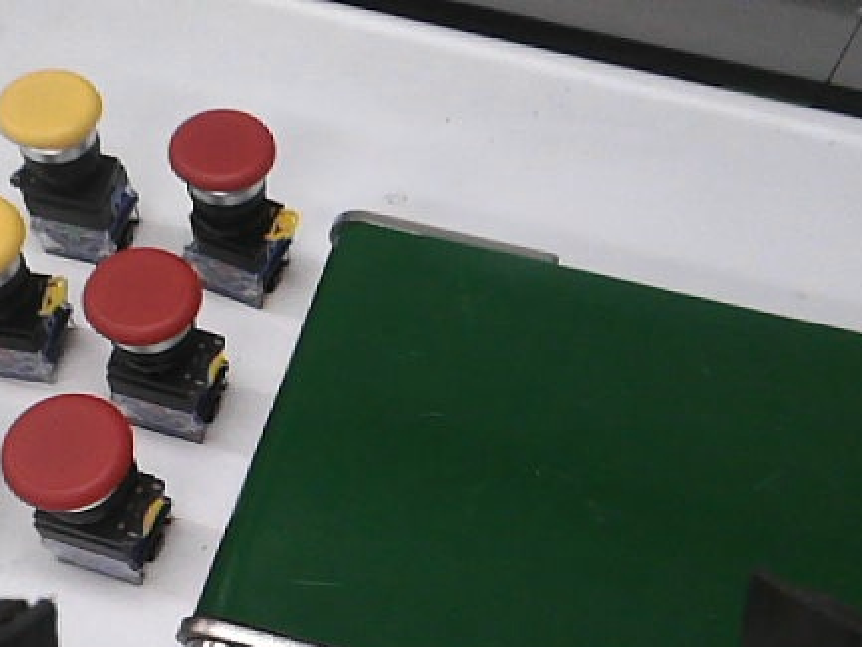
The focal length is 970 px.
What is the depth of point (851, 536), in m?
0.293
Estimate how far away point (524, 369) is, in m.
0.317
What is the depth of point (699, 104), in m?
0.474
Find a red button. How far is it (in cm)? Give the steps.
Location: (68, 446)
Endpoints: (2, 452), (132, 452)
Apparent size = 132 - 2 = 130 px
True size: about 3.7 cm
Depth = focal length * true size / apparent size = 970 * 3.7 / 130 = 27.6 cm
